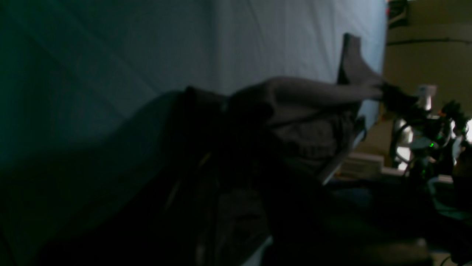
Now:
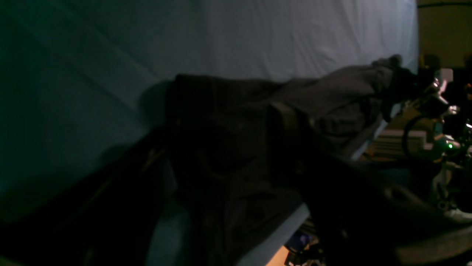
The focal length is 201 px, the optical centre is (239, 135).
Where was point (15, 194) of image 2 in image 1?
[24, 220]
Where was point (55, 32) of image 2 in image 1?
[83, 61]
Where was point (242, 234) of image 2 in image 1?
[229, 255]
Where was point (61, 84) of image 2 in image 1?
[83, 111]
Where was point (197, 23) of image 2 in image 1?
[208, 57]
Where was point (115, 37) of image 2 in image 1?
[137, 68]
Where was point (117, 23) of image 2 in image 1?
[140, 55]
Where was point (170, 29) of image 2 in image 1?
[185, 61]
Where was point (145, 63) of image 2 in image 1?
[160, 92]
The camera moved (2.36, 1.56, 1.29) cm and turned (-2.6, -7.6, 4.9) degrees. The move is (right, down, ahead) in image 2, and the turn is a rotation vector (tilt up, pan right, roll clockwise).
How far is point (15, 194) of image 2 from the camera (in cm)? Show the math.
Match in image 1: (24, 220)
Lens distortion: too large to triangulate
Depth ≈ 9.6 cm
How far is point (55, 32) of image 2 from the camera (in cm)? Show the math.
Match in image 1: (83, 61)
Lens distortion: small
Without the rotation = (83, 61) rotated by (2.6, 7.6, -4.9) degrees = (114, 69)
Disparity in x = 114 - 55 = 59 px
Pixels from centre = 114 - 239 = -125 px
Depth = (focal length · move right - pixels from centre · move ahead) / disparity = (201 · 2.36 - (-125) · 1.29) / 59 = (474.36 - (-161.25)) / 59 = 635.61 / 59 = 10.8 cm
